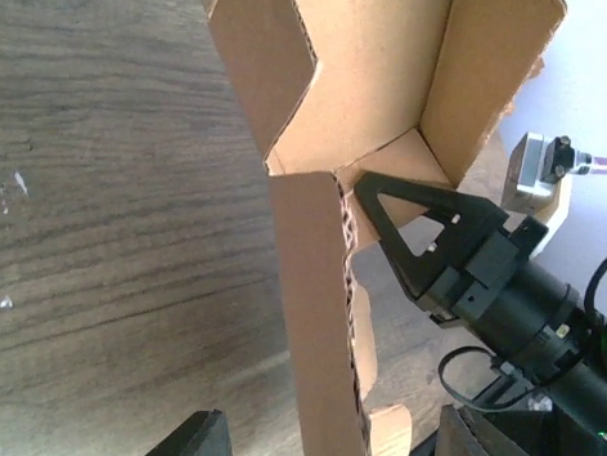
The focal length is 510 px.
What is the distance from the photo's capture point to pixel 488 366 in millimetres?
532

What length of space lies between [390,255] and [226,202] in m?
0.129

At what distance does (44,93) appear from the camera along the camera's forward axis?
0.294 m

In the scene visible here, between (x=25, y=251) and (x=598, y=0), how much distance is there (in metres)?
0.707

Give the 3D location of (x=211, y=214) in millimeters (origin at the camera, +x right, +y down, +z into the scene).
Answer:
(-62, -9, 348)

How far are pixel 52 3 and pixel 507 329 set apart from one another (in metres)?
0.322

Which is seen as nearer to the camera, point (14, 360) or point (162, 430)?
point (14, 360)

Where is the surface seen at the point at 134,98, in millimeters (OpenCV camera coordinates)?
(-107, -82, 331)

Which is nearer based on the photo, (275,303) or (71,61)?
(71,61)

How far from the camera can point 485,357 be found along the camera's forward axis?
535mm

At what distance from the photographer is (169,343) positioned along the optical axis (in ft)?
0.994

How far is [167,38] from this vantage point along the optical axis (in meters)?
0.361

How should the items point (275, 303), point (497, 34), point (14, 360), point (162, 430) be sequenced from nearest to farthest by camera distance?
point (497, 34)
point (14, 360)
point (162, 430)
point (275, 303)

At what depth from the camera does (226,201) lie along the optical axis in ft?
1.176

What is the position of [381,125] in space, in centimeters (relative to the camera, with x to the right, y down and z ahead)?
(4.4, -5.8, 28.6)

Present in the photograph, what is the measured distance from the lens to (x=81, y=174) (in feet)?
0.970

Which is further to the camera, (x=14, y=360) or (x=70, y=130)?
(x=70, y=130)

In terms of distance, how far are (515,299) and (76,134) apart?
0.862 feet

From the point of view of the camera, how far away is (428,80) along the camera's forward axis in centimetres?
26.8

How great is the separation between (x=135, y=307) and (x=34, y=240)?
64mm

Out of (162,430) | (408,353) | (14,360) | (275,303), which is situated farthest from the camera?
(408,353)

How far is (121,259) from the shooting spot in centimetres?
29.8

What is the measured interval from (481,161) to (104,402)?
52.7cm
